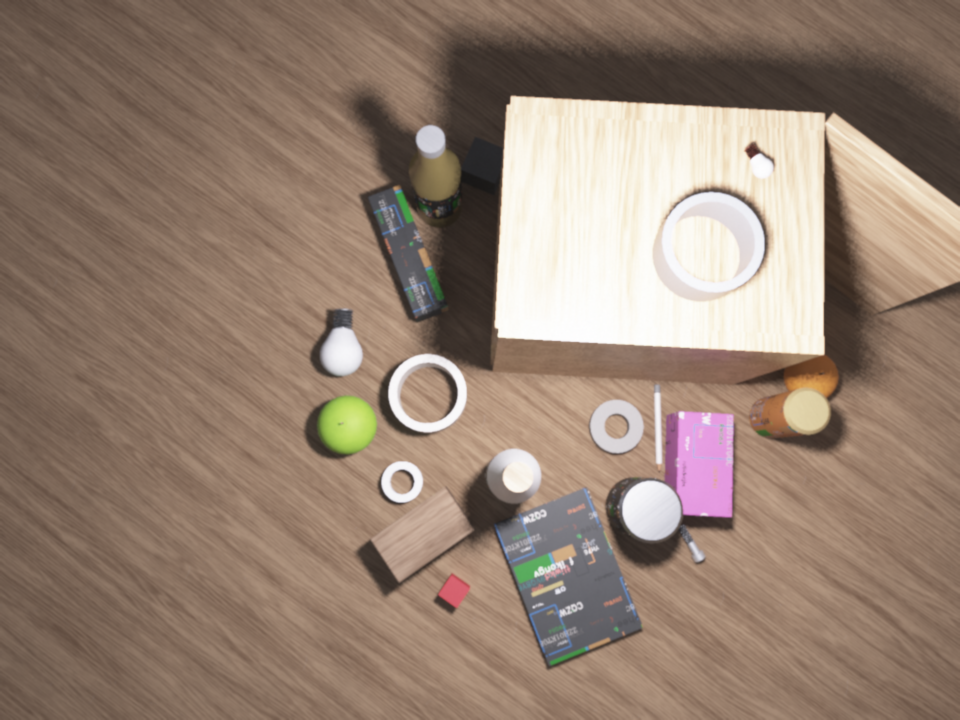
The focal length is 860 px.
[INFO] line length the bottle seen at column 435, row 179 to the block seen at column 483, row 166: 14.1 cm
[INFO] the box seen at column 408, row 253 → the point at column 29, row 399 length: 52.0 cm
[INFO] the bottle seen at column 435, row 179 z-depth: 97.2 cm
